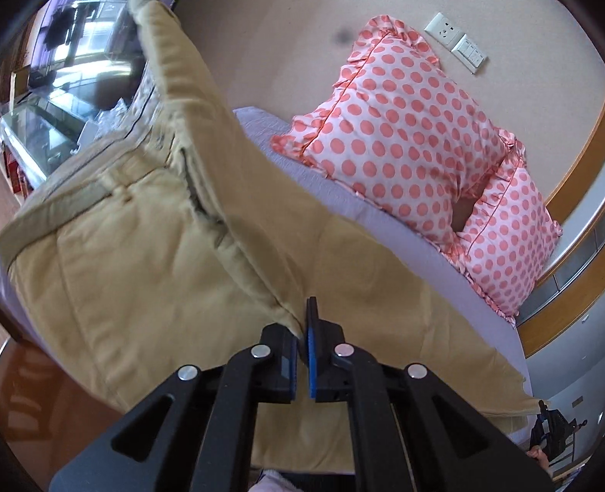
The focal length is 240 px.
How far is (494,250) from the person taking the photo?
1.491 ft

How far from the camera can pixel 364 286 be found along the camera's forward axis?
0.195 meters

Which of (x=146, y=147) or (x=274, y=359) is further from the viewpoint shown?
(x=146, y=147)

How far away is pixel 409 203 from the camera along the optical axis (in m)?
0.419

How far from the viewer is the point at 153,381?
3.44 inches

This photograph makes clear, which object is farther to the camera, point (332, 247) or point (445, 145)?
point (445, 145)

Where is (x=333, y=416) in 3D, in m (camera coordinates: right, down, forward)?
(0.021, 0.117, 0.131)

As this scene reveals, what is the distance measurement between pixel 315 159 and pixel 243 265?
34.4cm

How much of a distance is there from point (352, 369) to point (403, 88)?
1.636 ft

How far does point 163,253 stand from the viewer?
142mm

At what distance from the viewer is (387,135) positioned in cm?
37.9

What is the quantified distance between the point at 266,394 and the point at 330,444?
4.17 inches

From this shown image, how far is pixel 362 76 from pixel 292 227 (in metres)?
0.403

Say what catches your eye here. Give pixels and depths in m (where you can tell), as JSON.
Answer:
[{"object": "tan pants", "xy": [122, 273], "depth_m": 0.114}, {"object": "white socket plate", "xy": [451, 41]}]

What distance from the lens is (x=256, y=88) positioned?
1.670 feet

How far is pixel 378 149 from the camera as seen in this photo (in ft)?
1.252

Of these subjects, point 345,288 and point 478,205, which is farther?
point 478,205

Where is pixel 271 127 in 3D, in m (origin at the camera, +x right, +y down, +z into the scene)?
(-0.062, -0.237, 0.429)
